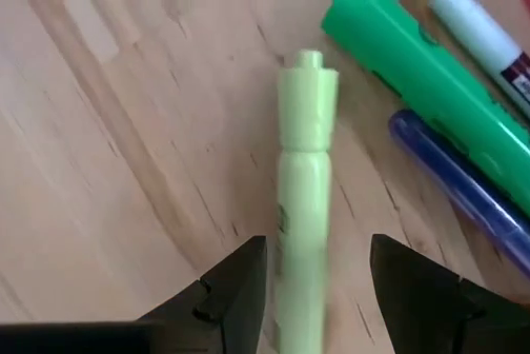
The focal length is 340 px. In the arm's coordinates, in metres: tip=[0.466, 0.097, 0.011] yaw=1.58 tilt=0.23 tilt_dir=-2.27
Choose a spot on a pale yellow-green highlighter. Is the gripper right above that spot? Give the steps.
Pale yellow-green highlighter: at (303, 158)
Where the gripper would land: (324, 248)
Gap right in the picture: about -0.006 m
Gap up in the picture: about 0.030 m
Picture right, in the arm's axes = (cos(yaw), sin(yaw)) = (cos(1.58), sin(1.58)) = (-0.009, 1.000)
Picture up, in the arm's axes = (-sin(yaw), cos(yaw)) = (-1.000, -0.009)
Move = gap right * picture right + gap up * picture up = -0.006 * (-0.009, 1.000) + 0.030 * (-1.000, -0.009) = (-0.030, -0.006) m
Target = tip + move = (0.466, 0.097) + (-0.030, -0.006) = (0.436, 0.091) m
Length of the move = sqrt((-0.030)^2 + (-0.006)^2) = 0.031 m
Lined up (within 0.02 m)? 0.031 >= 0.02, so no
